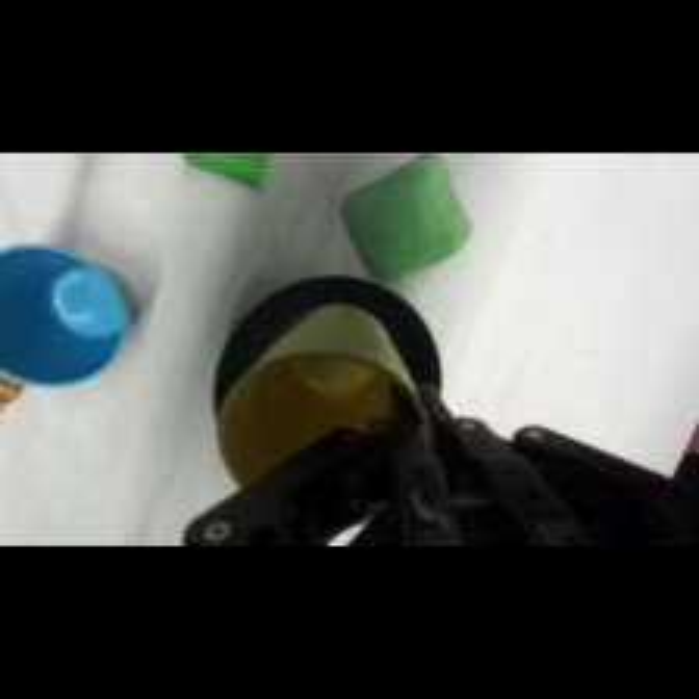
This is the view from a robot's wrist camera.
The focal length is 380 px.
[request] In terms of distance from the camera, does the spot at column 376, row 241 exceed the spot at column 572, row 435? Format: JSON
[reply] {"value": false}
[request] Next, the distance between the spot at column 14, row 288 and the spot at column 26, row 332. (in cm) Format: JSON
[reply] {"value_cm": 2.8}
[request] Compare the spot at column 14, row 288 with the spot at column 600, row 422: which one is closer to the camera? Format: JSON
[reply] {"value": "spot at column 14, row 288"}
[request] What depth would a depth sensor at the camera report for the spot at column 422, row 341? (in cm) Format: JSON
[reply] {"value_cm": 30.6}
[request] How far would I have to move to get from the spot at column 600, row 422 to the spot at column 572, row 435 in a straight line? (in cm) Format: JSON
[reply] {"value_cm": 4.2}
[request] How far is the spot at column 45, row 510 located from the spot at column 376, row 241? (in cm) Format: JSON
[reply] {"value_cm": 34.5}
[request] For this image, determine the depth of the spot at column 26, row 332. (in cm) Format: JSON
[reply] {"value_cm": 24.1}
